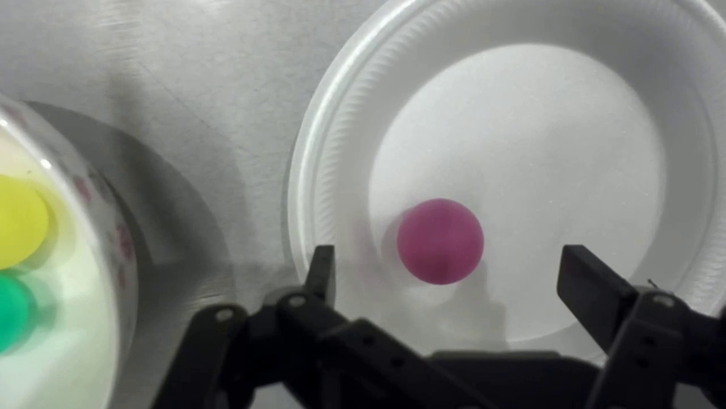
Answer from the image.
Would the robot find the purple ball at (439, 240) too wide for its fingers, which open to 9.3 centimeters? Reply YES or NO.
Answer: NO
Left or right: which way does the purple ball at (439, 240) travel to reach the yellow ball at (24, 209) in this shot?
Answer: left
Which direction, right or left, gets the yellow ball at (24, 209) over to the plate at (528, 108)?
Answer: right
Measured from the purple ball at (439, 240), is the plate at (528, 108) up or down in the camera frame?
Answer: up
